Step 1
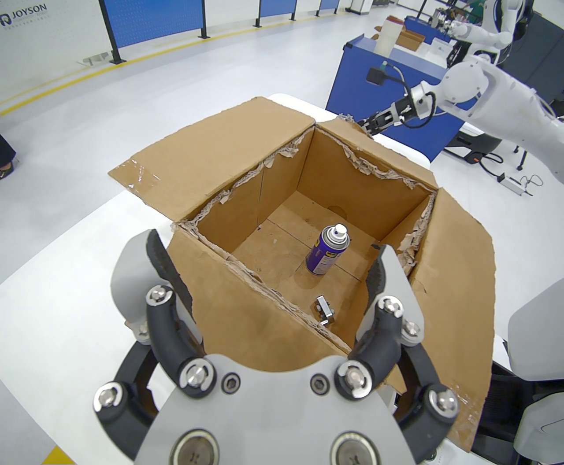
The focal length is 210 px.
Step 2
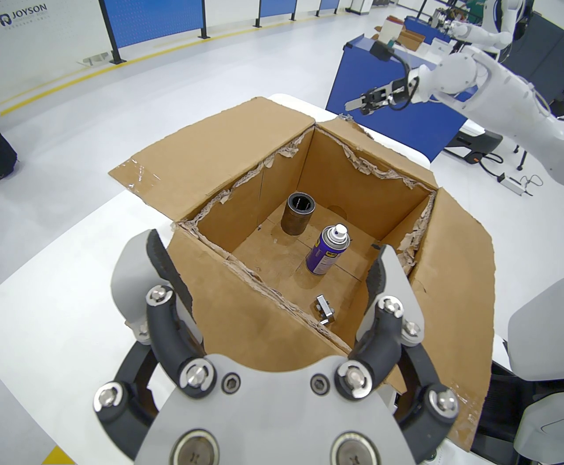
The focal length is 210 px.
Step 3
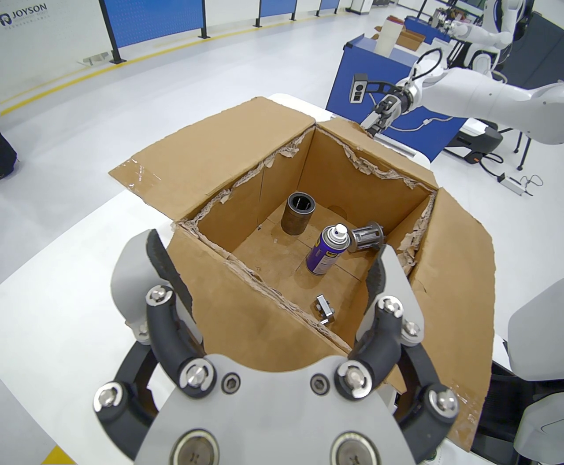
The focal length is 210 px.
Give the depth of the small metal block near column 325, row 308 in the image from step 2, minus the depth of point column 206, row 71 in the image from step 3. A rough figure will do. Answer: -2024 mm
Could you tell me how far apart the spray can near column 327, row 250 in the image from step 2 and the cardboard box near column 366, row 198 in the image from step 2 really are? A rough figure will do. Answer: 159 mm
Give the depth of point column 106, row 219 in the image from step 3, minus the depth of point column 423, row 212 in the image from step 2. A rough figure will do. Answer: 83 mm
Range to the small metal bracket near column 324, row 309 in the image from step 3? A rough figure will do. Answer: 323 mm
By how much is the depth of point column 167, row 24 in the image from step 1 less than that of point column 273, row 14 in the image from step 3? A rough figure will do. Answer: 1295 mm
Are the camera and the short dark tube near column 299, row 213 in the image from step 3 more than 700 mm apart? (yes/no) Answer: No
